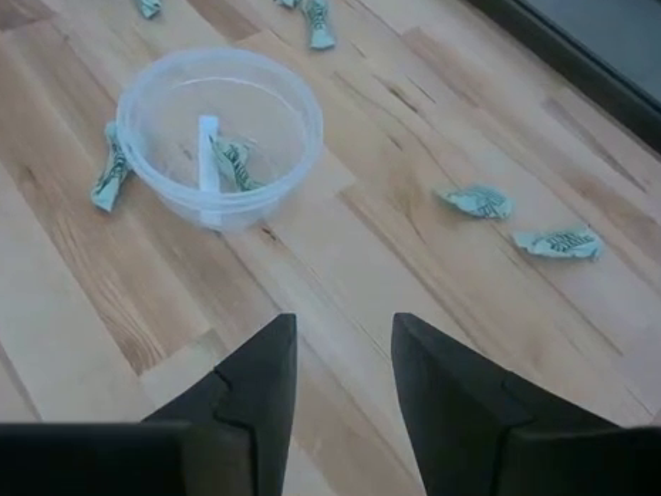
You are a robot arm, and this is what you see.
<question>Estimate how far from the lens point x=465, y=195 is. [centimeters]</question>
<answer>30.3 cm</answer>
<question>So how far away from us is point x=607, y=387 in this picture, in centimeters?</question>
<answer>26.8 cm</answer>
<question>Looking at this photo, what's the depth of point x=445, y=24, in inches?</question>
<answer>15.9 in</answer>
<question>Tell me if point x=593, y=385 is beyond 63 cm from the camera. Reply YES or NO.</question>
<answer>NO</answer>
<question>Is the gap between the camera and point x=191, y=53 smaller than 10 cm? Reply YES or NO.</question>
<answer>NO</answer>
